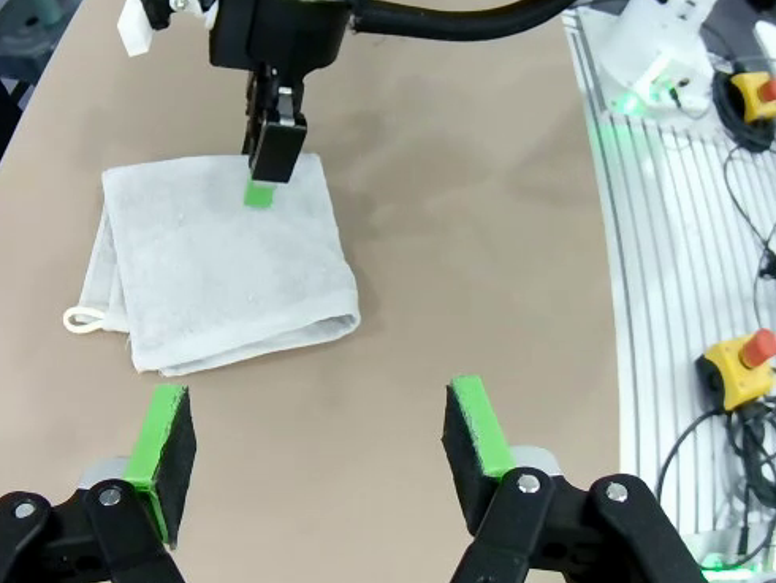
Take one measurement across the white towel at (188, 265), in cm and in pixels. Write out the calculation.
Actual span: about 22.1 cm
Edges: (84, 280), (339, 244)
Span in the image = sqrt((339 - 84)^2 + (280 - 244)^2) = 258 px
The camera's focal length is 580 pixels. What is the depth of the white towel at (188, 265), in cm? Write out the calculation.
Distance = focal length * actual span / span in the image = 580 * 22.1 / 258 = 49.7 cm
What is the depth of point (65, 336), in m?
0.442
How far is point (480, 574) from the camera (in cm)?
7.7
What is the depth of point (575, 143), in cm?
55.5
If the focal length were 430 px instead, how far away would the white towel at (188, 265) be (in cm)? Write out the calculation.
Distance = focal length * actual span / span in the image = 430 * 22.1 / 258 = 36.8 cm
